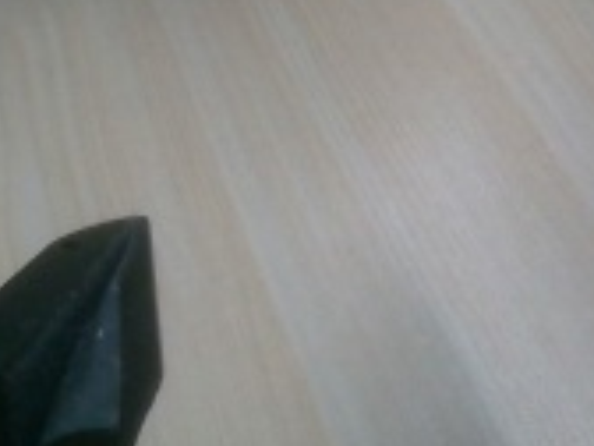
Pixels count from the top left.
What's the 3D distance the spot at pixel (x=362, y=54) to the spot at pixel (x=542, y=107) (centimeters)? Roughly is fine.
Estimated: 5 cm.
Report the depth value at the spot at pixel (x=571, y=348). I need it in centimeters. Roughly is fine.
Close to 17 cm.
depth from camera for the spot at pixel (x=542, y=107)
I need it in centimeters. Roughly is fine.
Estimated at 20 cm.
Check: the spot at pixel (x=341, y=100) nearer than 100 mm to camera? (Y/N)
N
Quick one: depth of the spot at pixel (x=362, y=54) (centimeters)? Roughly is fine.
About 22 cm from the camera.
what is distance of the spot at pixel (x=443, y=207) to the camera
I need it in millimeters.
It's about 187 mm away.
